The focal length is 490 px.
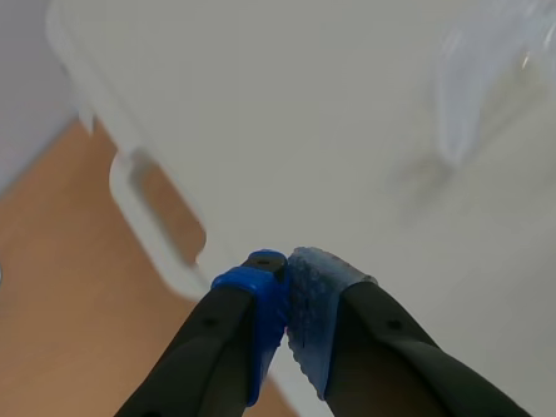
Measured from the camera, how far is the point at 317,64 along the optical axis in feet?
1.069

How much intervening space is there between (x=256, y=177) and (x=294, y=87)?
65mm

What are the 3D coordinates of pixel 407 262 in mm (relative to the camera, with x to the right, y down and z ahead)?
(67, 28, 260)

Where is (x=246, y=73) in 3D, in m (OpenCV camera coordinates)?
(-0.022, -0.092, 0.344)

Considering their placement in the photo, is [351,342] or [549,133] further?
[549,133]

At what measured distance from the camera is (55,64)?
2.173ft

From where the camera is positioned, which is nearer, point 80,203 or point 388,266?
point 388,266

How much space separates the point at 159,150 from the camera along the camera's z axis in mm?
346

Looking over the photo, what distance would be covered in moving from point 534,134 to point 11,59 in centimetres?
60.6

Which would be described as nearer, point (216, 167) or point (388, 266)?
point (388, 266)

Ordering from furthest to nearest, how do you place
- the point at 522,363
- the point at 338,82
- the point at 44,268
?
the point at 44,268
the point at 338,82
the point at 522,363

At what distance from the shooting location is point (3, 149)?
692 millimetres

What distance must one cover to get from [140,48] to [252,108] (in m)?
0.125

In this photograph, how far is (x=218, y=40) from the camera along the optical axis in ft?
1.193

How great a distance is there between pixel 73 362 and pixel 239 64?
439 millimetres

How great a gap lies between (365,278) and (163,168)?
25.4 cm

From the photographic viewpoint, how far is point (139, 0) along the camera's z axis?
1.351ft

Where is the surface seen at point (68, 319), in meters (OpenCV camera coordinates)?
(-0.272, 0.144, 0.611)

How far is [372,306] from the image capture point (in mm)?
99

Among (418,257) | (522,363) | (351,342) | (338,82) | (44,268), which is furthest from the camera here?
(44,268)

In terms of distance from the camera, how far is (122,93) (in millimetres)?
381

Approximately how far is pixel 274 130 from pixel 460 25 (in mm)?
122

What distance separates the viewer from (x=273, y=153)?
313mm
